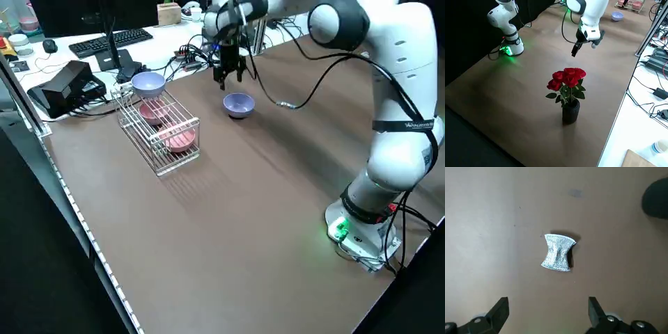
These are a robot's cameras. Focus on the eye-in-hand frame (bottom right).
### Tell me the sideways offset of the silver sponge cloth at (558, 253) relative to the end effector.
Right by 11 mm

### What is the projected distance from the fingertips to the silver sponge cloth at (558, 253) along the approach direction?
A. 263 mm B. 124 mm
A.

